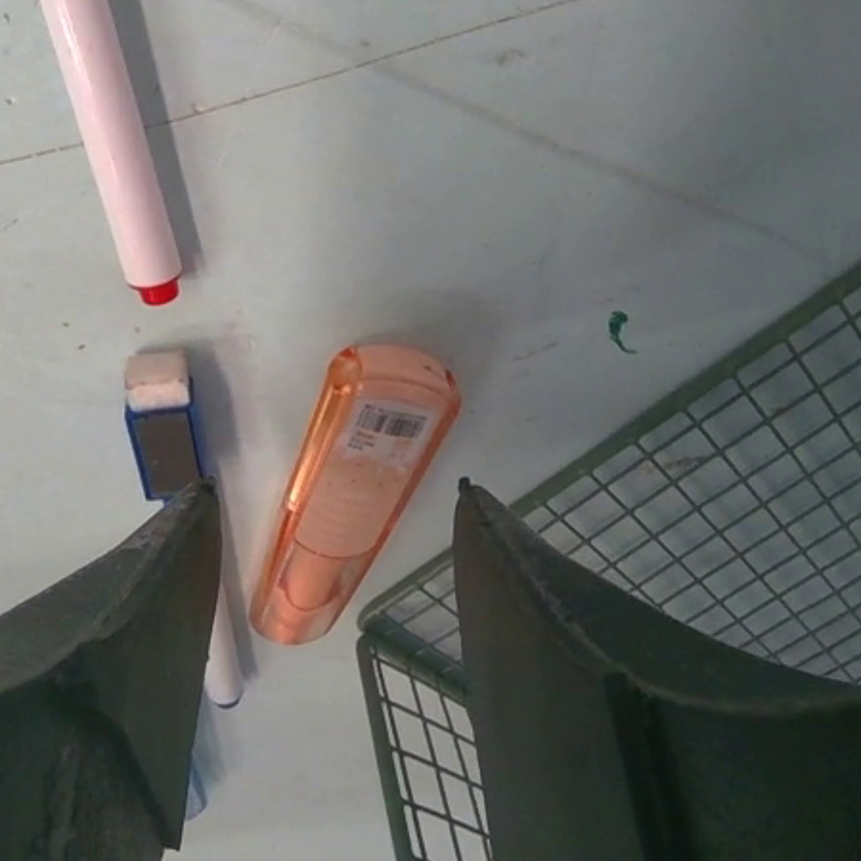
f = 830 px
approach-axis distance from fingertips to the pink highlighter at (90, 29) (centimeters) = 3.5
fingertip-to-red cap lateral offset (centimeters) = left 3.0
the pink highlighter left/right of gripper = left
remaining TCP advance to the red cap (centimeters) = 2.4
